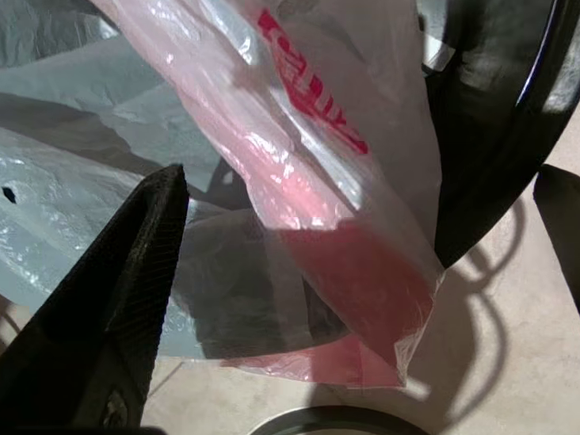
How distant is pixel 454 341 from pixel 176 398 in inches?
10.34

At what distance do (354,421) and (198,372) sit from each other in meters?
0.150

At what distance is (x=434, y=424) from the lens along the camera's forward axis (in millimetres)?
453

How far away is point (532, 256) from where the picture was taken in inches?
16.06

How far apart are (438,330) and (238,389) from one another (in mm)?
191

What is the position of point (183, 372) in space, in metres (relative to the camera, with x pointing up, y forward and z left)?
(-0.144, 0.490, 0.099)

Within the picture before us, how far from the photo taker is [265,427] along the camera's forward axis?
1.575 feet

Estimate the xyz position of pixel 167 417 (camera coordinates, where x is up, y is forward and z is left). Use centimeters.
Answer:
(-19.0, 50.2, 11.6)

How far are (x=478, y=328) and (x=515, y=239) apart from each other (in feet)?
0.269

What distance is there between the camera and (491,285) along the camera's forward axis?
0.418 meters

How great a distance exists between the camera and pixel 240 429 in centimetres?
48.9

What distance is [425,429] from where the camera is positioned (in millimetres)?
455

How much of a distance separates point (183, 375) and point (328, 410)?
0.455 feet

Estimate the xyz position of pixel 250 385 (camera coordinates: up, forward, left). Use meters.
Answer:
(-0.154, 0.479, 0.035)

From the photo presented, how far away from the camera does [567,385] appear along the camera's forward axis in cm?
42.3

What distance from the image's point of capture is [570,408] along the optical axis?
1.400ft

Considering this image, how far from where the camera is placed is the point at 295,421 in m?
0.466

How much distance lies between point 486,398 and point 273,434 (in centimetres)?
19.1
